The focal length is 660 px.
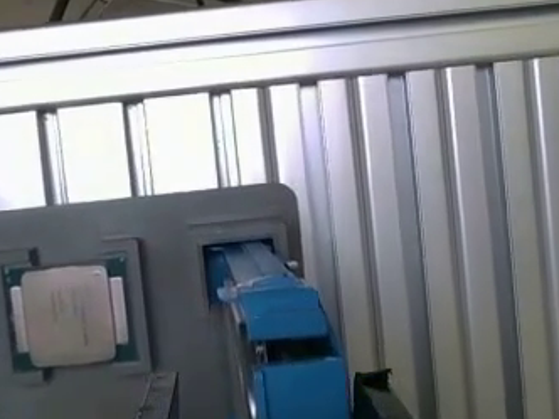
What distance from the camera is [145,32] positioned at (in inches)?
11.34

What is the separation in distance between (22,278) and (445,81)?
20.6cm

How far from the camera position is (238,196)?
11.42 inches

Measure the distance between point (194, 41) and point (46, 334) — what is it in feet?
0.47

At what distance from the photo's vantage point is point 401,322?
1.013 ft

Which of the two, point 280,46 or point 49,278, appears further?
point 280,46

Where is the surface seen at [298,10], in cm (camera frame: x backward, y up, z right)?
(-29.4, 8.9, 0.8)

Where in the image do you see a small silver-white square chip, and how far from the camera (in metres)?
[63, 315], 0.273 metres

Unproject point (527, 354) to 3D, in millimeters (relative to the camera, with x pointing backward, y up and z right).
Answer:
(-315, -66, 113)

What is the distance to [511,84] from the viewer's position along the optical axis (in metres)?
0.31

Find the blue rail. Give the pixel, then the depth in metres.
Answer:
[287, 367], 0.142 metres

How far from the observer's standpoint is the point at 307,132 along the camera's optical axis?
0.30 metres

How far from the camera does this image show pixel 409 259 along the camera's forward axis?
309 millimetres

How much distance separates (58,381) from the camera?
11.33 inches

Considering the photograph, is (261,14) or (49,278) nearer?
(49,278)

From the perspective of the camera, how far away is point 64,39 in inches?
11.22

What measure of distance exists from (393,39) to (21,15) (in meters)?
0.93

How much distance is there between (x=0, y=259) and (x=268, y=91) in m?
0.14
